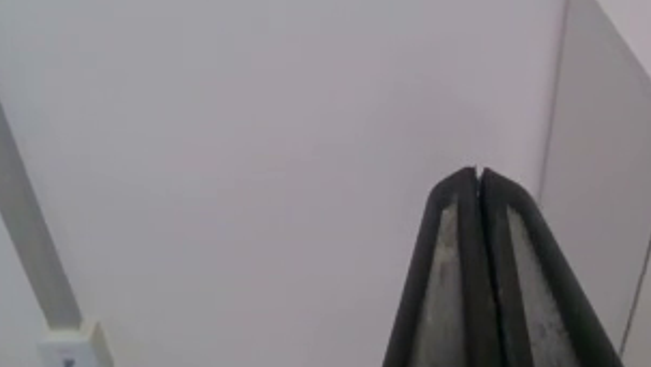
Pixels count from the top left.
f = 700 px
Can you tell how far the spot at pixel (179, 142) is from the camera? 62.8 cm
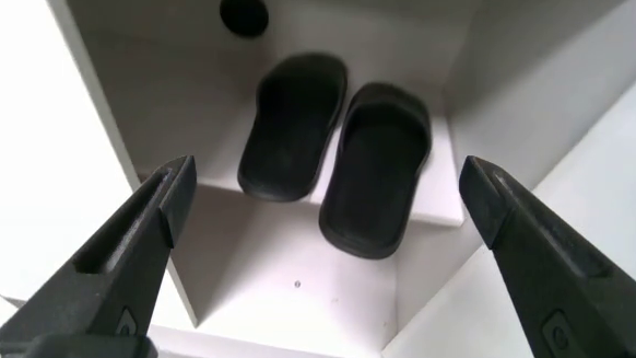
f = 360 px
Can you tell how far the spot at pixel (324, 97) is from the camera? 37.5 cm
